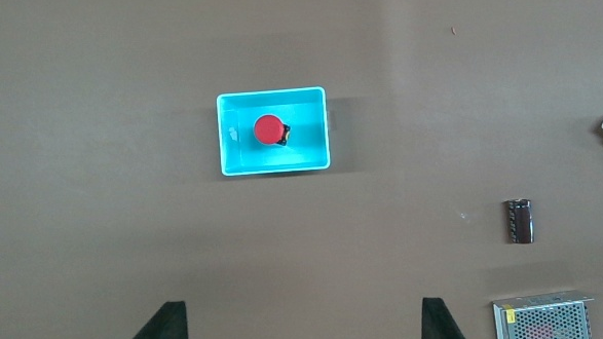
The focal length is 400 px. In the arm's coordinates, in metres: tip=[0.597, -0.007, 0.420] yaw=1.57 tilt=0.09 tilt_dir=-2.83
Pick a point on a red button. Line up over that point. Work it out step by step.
Red button: at (268, 128)
Going straight down, the gripper lands at: (334, 200)
Error right in the picture: about -0.083 m
Error up in the picture: about 0.103 m
Picture right, in the arm's axes = (cos(yaw), sin(yaw)) = (cos(1.57), sin(1.57)) = (0.001, 1.000)
Picture up, in the arm's axes = (-sin(yaw), cos(yaw)) = (-1.000, 0.001)
Move = error right * picture right + error up * picture up = -0.083 * (0.001, 1.000) + 0.103 * (-1.000, 0.001) = (-0.103, -0.083) m
New position = tip + move = (0.597, -0.007) + (-0.103, -0.083) = (0.494, -0.090) m
Distance to move = sqrt((-0.103)^2 + (-0.083)^2) = 0.132 m
Lined up before moving (within 0.02 m)? 0.132 >= 0.02, so no
